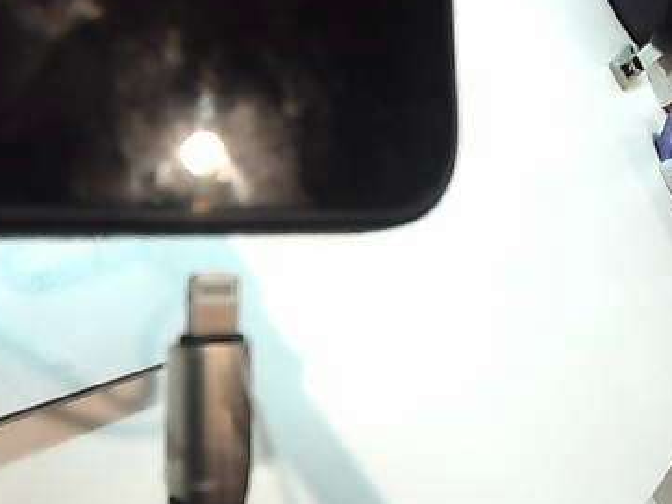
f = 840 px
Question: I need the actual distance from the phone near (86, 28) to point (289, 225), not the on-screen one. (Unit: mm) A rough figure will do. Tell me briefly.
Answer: Just about 30 mm.

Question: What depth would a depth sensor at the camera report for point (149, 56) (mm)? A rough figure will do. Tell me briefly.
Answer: About 89 mm from the camera.

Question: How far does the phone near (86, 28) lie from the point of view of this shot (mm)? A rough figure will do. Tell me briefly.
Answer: Close to 86 mm.

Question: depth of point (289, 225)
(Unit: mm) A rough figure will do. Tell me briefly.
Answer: Around 98 mm.

